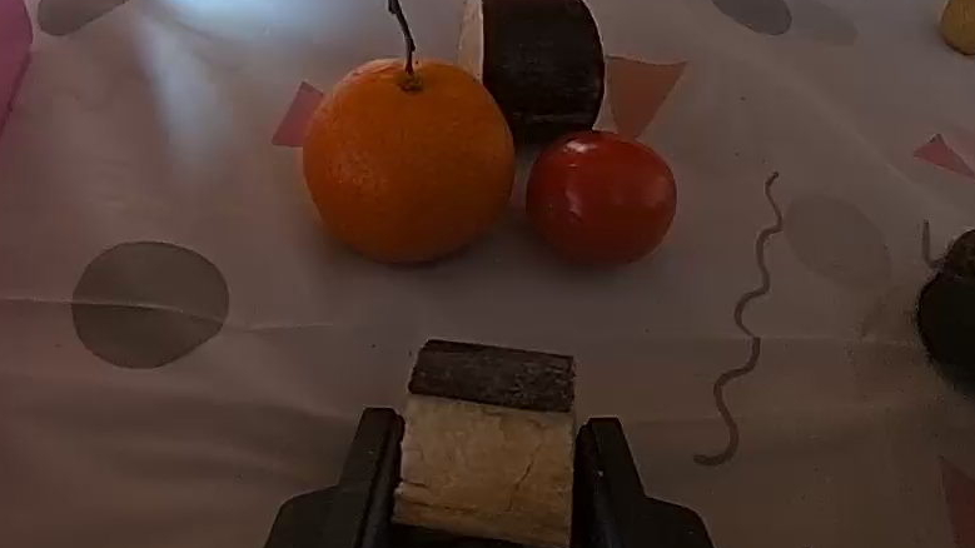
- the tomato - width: 3.0 centimeters
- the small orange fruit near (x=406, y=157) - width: 4.0 centimeters
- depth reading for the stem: 14.0 centimeters
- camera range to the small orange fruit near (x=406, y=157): 13.3 centimeters
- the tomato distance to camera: 14.6 centimeters
